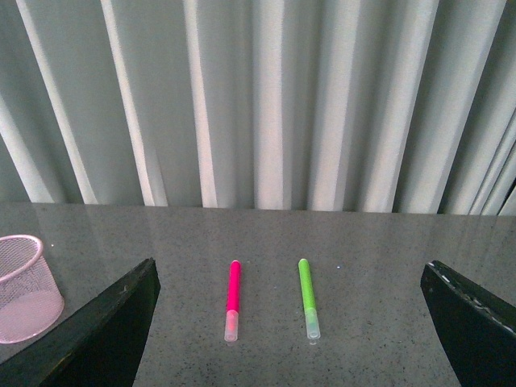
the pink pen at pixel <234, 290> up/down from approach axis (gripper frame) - down: 10 inches
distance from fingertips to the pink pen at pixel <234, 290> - 14 inches
